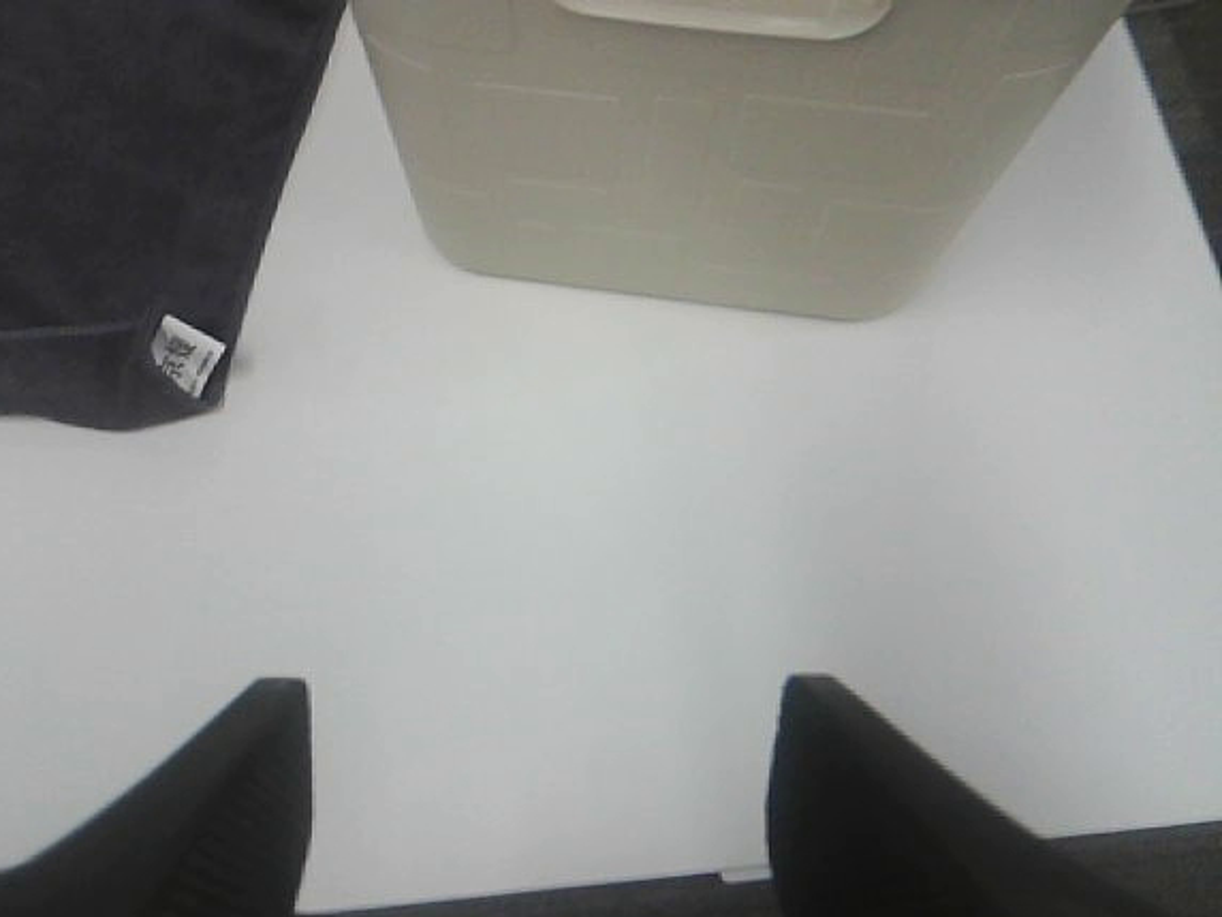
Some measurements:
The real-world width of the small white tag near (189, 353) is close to 24 millimeters.
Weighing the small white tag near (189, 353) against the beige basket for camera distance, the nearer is the beige basket.
